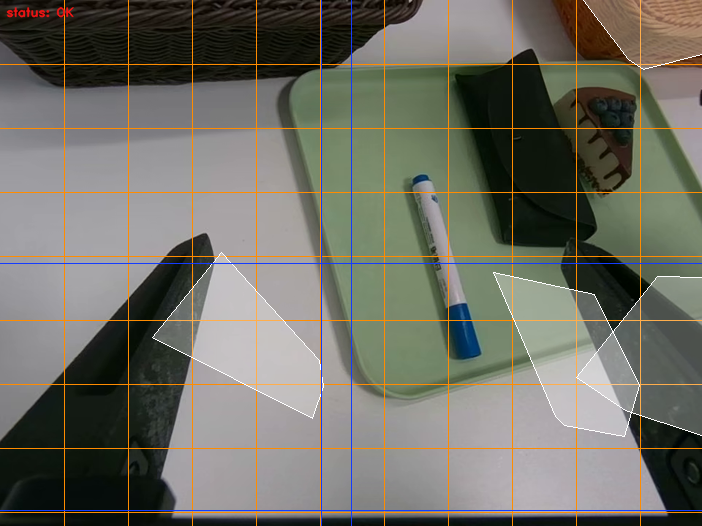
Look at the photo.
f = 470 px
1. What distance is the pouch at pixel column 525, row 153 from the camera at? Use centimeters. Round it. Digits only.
38
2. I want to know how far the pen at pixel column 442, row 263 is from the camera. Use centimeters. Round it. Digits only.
35
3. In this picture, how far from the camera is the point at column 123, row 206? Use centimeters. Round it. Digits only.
32
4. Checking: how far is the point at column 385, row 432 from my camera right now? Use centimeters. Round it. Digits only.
31
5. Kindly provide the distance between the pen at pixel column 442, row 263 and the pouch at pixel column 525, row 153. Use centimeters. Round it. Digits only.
12
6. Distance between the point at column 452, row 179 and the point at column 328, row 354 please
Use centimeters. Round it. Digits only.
18
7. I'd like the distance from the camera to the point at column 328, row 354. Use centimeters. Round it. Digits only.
32
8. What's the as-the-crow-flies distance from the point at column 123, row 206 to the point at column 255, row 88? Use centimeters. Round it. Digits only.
14
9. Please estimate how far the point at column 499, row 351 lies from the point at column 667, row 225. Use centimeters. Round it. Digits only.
23
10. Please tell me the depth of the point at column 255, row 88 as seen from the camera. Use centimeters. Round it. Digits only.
38
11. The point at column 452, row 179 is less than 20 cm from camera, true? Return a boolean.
false
